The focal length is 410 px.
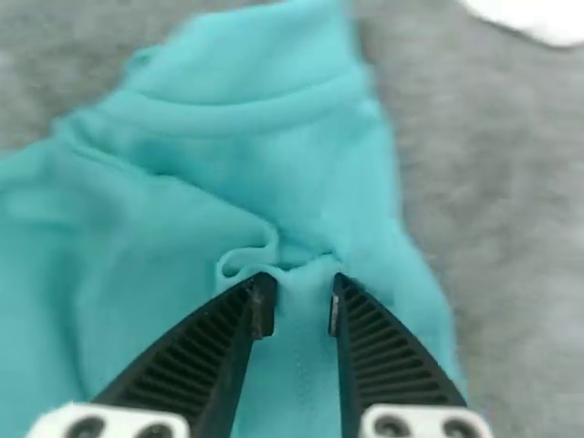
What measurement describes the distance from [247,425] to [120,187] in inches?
3.15

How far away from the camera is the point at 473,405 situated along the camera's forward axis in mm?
143

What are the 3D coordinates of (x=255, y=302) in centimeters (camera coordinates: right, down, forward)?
(-1.2, 2.3, 11.4)

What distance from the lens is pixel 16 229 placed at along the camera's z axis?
110 millimetres

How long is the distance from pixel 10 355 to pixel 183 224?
0.193 feet

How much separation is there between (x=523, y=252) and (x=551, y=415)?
0.211 ft

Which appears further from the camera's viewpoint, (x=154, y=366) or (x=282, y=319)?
(x=282, y=319)

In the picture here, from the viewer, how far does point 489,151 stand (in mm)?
127

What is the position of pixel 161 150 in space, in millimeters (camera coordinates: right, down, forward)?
(-38, -19, 111)

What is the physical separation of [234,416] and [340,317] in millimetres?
36

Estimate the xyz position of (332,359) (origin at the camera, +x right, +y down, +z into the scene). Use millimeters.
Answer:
(10, 43, 126)

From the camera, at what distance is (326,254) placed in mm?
122

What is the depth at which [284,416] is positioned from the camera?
12.7 centimetres

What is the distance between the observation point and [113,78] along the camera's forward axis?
111 millimetres

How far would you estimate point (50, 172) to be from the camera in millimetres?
110

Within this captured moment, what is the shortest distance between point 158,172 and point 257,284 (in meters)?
0.04

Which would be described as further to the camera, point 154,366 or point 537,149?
point 537,149

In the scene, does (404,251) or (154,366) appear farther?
(404,251)

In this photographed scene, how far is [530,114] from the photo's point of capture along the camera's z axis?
4.95 inches

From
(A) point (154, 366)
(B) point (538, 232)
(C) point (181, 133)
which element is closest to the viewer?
(A) point (154, 366)

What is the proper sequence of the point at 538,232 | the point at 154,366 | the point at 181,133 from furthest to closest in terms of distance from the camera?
the point at 538,232, the point at 181,133, the point at 154,366

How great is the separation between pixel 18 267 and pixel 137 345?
0.04m

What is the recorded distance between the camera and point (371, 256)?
0.394ft
